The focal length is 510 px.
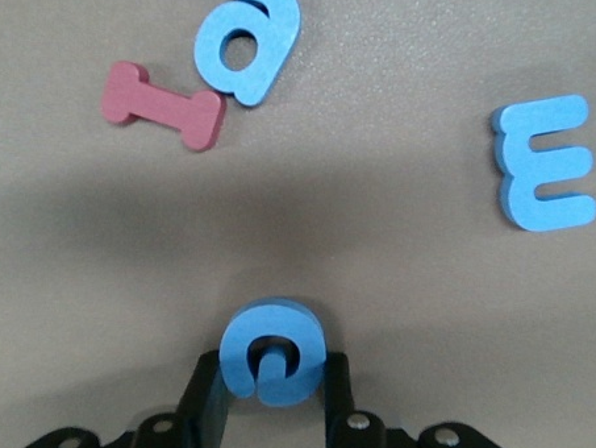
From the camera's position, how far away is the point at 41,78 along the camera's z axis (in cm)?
14.2

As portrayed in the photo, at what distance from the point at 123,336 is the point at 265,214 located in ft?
0.189

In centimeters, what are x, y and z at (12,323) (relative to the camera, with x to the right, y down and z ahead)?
(-8.6, 3.0, 15.7)

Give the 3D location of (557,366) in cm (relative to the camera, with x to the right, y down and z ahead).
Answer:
(7.9, 4.4, 15.6)

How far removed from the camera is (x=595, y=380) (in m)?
0.156

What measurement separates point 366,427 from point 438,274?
0.174 feet

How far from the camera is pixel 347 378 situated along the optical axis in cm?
14.4

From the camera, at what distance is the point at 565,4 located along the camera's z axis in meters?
0.135

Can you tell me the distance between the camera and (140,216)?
14.9 centimetres

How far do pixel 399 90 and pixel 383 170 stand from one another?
2.3 centimetres

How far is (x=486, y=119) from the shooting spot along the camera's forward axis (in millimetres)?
142

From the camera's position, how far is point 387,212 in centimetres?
14.8

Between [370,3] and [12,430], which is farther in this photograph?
[12,430]

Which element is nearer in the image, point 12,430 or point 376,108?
point 376,108

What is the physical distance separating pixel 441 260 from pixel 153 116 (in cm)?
9.1

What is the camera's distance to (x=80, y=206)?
0.490 ft
